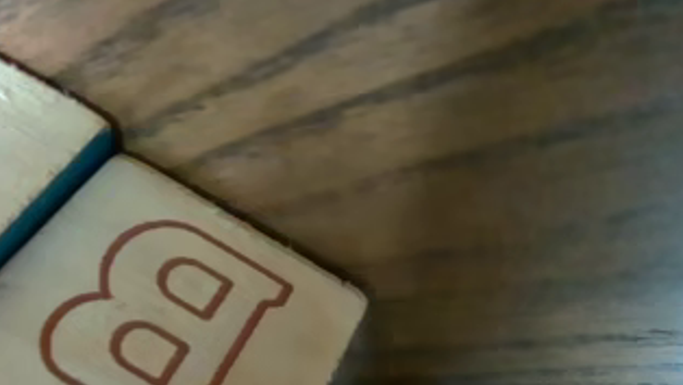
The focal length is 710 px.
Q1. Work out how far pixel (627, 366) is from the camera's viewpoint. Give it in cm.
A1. roughly 6.9 centimeters

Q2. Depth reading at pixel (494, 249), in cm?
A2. roughly 6.5 centimeters

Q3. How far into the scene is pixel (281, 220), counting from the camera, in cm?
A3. roughly 7.4 centimeters

